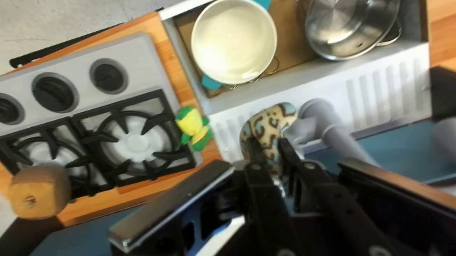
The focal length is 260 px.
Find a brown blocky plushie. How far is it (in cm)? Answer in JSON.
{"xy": [39, 192], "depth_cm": 34.9}
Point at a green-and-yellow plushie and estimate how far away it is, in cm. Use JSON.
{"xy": [193, 128], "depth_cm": 37.2}
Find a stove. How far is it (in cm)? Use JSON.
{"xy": [142, 53], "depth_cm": 32.9}
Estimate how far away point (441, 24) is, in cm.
33.7
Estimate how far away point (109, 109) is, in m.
0.351
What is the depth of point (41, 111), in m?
0.357
